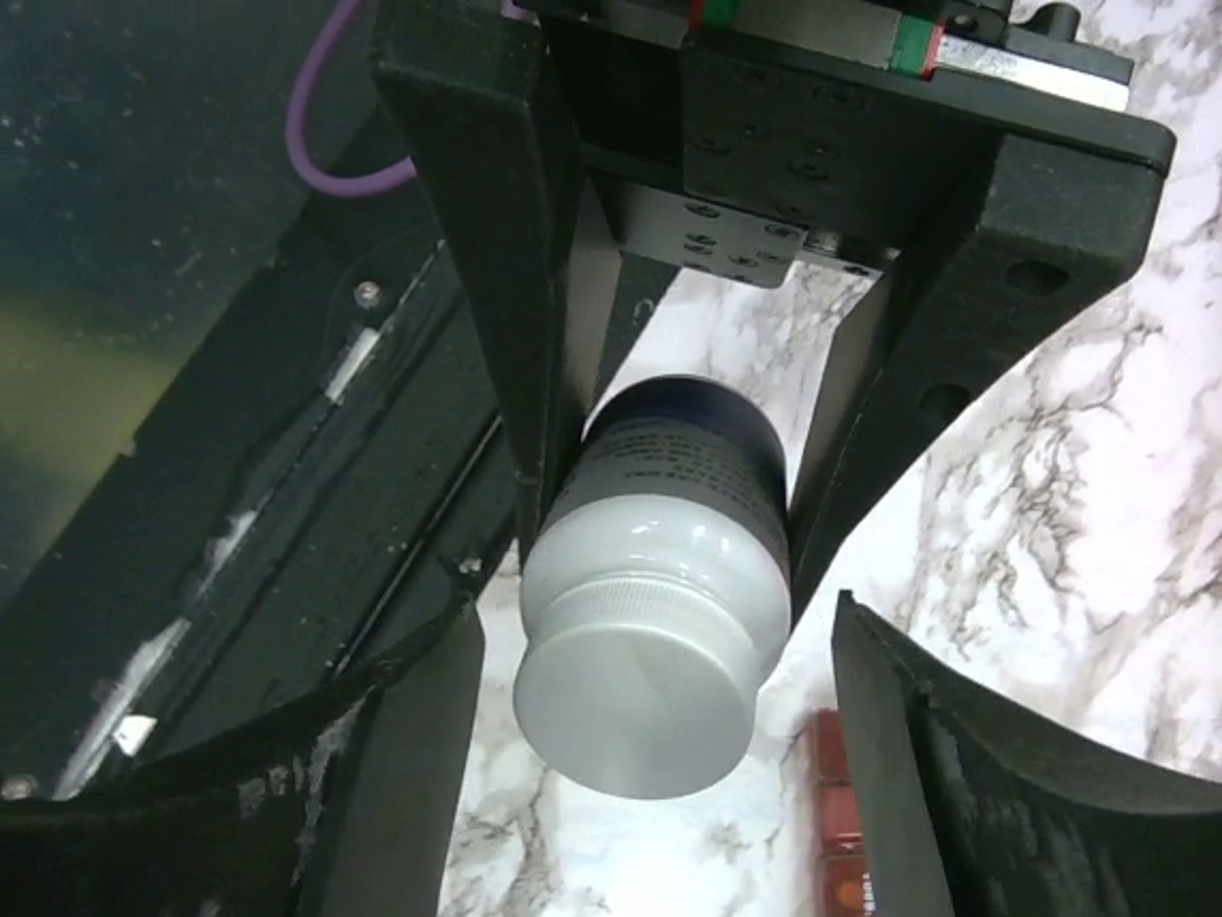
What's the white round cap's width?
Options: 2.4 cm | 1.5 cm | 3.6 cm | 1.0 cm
3.6 cm
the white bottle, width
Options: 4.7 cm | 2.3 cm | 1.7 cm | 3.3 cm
4.7 cm
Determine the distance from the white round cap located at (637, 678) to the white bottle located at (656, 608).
1.1 cm
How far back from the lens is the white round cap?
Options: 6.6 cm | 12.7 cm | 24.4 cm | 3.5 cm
12.7 cm
